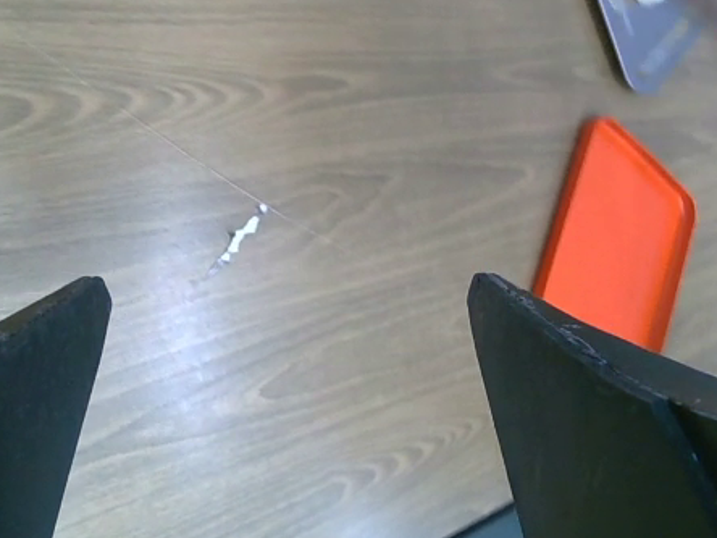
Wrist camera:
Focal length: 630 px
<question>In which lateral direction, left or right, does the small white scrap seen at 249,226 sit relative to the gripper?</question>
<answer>left</answer>
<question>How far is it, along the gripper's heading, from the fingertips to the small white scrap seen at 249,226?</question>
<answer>~13.0 cm</answer>
